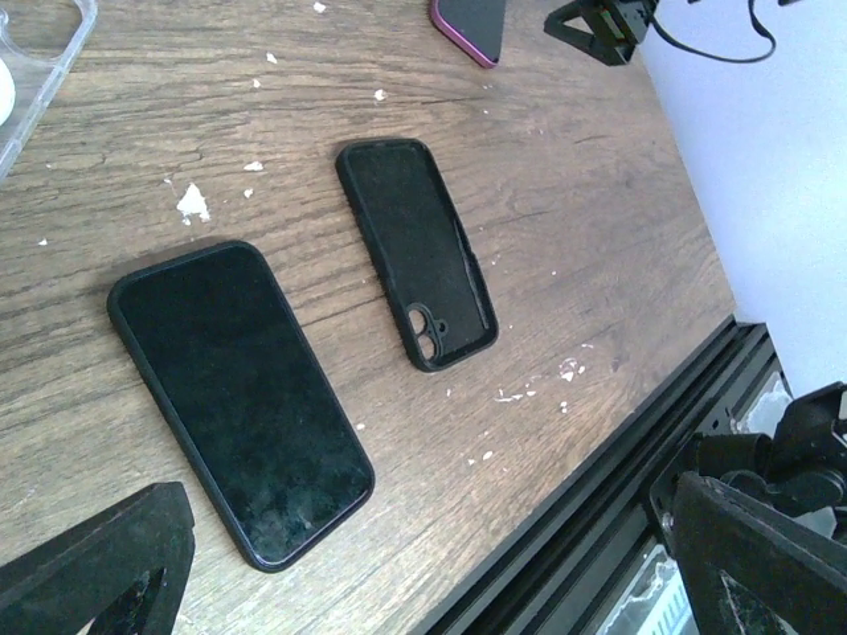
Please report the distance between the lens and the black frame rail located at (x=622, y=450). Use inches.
17.5 inches

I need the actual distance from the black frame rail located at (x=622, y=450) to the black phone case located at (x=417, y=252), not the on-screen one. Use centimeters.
25.6 centimeters

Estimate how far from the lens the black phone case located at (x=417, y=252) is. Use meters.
0.338 meters

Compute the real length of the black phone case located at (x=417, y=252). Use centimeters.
15.2 centimeters

